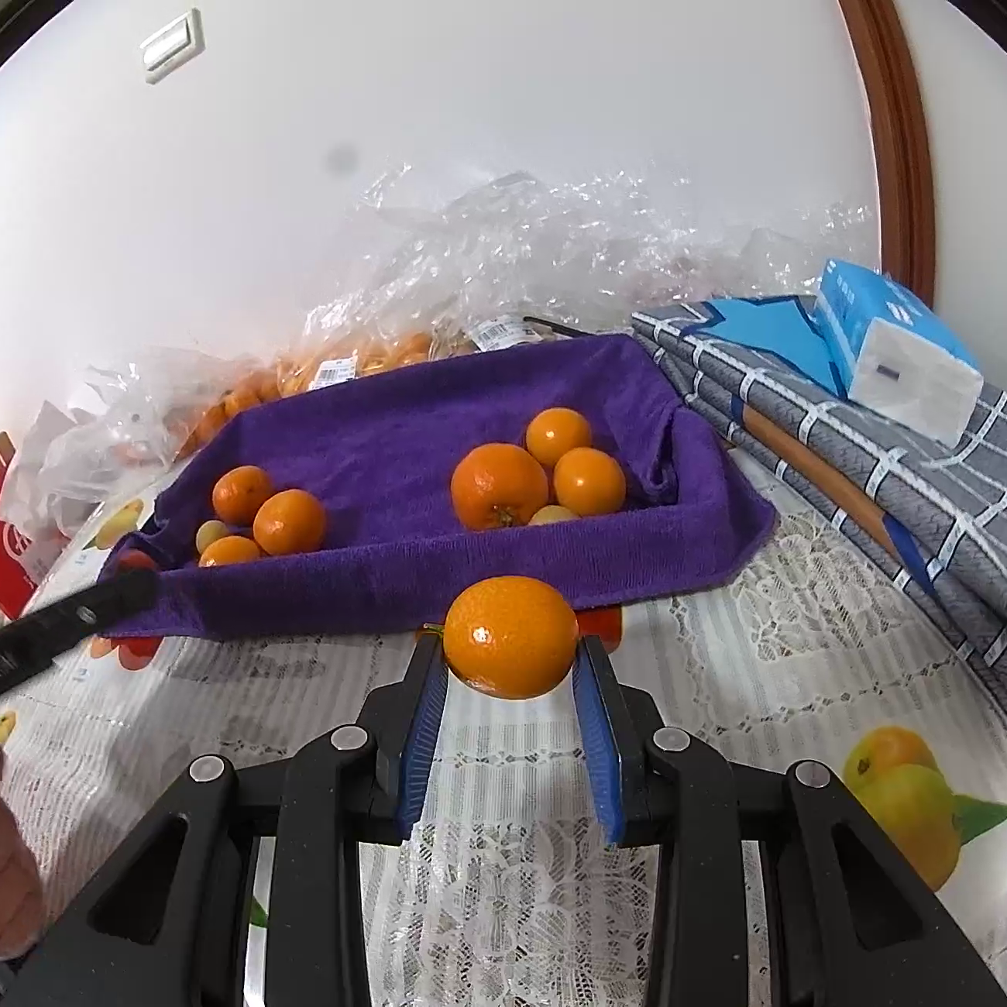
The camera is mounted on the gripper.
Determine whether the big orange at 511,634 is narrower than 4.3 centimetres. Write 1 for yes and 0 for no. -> 1
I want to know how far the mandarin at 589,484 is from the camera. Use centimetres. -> The depth is 19.8 centimetres.
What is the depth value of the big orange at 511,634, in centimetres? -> 10.7 centimetres or so.
